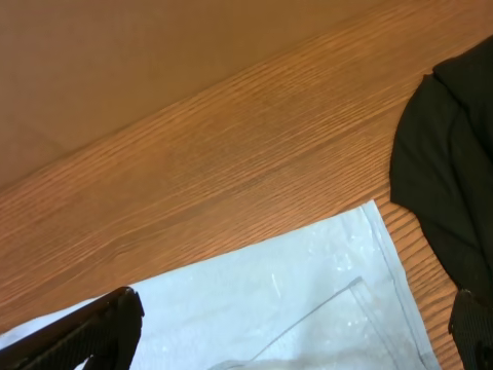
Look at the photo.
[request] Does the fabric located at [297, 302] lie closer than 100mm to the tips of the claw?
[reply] no
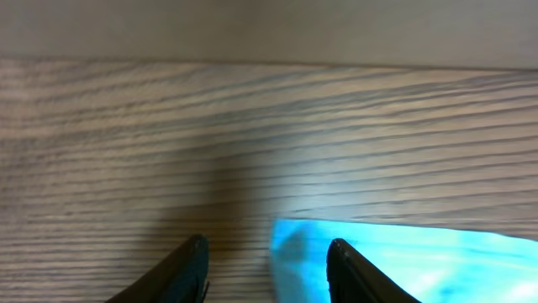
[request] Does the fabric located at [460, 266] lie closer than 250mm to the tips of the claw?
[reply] yes
